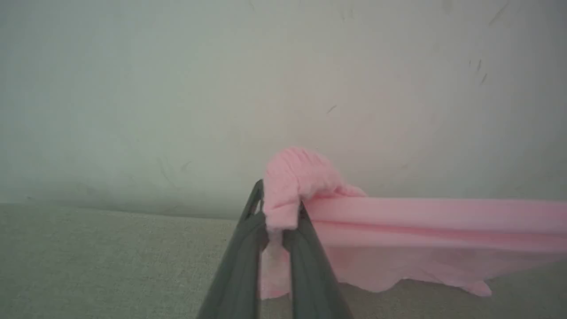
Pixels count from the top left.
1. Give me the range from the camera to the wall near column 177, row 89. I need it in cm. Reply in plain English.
From the lens, the wall near column 177, row 89 is about 28.7 centimeters away.
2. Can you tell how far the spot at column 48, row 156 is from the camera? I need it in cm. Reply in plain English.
The distance between the lens and the spot at column 48, row 156 is 36.9 centimeters.
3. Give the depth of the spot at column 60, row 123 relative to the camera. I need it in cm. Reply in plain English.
The depth of the spot at column 60, row 123 is 32.5 centimeters.
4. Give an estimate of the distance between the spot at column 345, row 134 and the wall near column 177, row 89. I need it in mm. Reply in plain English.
The 3D distance between the spot at column 345, row 134 and the wall near column 177, row 89 comes to 241 millimeters.
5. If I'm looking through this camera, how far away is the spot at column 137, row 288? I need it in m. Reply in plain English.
The spot at column 137, row 288 has a depth from the camera of 0.196 meters.
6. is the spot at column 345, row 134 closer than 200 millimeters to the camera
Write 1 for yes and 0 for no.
0
